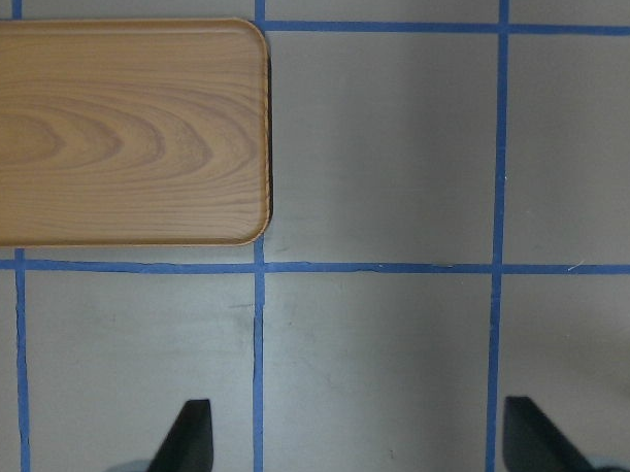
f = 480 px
The camera's distance to the spot at pixel [75, 205] comes out to 48 cm.
The spot at pixel [567, 431] has a depth from the camera of 50 cm.
The distance from the camera to the spot at pixel [164, 190] is 48 cm.
From the spot at pixel [265, 378] to the spot at pixel [153, 141] it is 27 cm.
